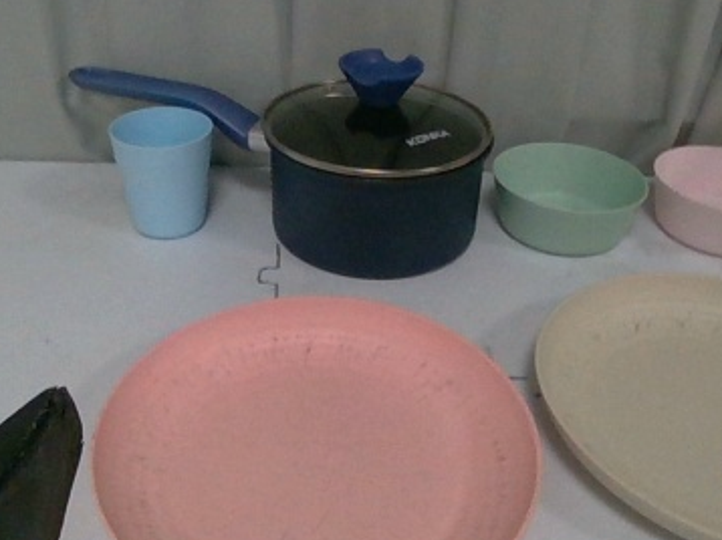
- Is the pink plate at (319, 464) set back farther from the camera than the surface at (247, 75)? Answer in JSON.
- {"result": false}
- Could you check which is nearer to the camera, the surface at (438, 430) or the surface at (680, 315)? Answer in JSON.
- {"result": "surface at (438, 430)"}
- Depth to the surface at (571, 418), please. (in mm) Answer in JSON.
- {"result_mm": 464}
